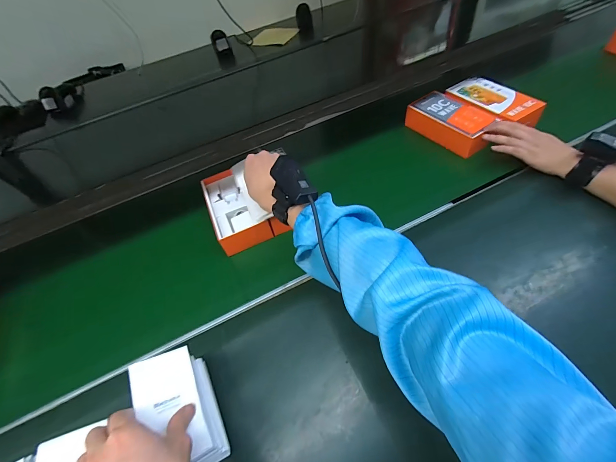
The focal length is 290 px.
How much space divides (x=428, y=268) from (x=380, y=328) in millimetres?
70

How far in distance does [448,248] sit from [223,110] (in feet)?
3.792

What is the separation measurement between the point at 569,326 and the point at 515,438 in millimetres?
399

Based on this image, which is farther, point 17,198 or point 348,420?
point 17,198

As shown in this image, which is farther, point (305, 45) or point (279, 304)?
point (305, 45)

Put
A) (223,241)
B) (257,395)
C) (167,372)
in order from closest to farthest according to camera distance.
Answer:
(167,372) < (257,395) < (223,241)

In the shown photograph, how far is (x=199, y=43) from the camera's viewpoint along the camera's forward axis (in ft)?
4.587

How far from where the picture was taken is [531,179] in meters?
0.561

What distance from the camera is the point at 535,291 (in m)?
0.447

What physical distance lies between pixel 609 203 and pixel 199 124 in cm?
136.0

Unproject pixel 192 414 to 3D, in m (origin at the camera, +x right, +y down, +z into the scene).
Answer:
(-0.133, 0.212, 0.334)

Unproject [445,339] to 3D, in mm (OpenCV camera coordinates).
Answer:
(100, 79, 211)

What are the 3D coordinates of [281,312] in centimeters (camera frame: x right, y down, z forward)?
(-4.3, 13.4, 47.8)

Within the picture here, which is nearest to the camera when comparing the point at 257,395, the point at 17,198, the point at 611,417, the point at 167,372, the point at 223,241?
the point at 611,417

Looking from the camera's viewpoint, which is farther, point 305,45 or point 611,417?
point 305,45

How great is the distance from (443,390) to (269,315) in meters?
0.322

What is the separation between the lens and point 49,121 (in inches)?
40.73

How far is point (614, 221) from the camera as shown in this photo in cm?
49.6

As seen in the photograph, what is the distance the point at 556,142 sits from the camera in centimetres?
54.8

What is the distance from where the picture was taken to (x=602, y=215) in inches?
19.75

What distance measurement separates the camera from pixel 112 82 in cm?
127.0

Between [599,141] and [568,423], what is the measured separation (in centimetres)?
55.2

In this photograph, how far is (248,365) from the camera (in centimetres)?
43.8
